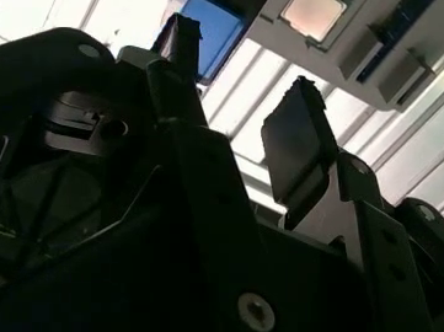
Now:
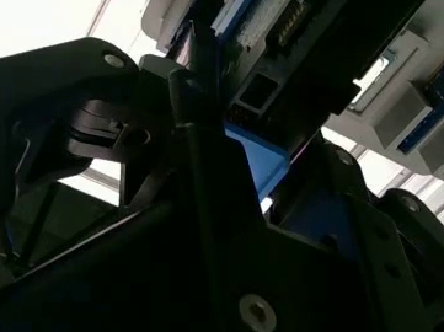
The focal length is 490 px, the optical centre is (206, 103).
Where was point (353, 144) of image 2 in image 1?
[324, 83]
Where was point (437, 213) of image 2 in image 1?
[398, 148]
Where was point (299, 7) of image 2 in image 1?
out of view
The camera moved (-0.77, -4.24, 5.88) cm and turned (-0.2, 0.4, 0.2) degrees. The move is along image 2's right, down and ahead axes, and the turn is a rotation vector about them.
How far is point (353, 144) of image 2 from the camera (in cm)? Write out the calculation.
In image 1: (324, 83)
Lens distortion: small
Corrected for the turn = (324, 83) rotated by (0.2, -0.4, -0.2) degrees = (320, 81)
Parallax in y = 81 − 144 = -63 px
Pixels from centre = 81 − 103 = -22 px
Depth = (focal length × move down − pixels from centre × move ahead) ÷ parallax = (490 × (-4.24) − (-22) × 5.88) ÷ (-63) = (-2077.6 − (-129.36)) ÷ (-63) = -1948.24 ÷ (-63) = 30.9 cm
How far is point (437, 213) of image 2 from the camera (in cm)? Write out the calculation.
In image 1: (398, 148)
Lens distortion: small
Corrected for the turn = (398, 148) rotated by (0.2, -0.4, -0.2) degrees = (394, 145)
Parallax in y = 145 − 213 = -68 px
Pixels from centre = 145 − 103 = 42 px
Depth = (focal length × move down − pixels from centre × move ahead) ÷ parallax = (490 × (-4.24) − 42 × 5.88) ÷ (-68) = (-2077.6 − 246.96) ÷ (-68) = -2324.56 ÷ (-68) = 34.2 cm
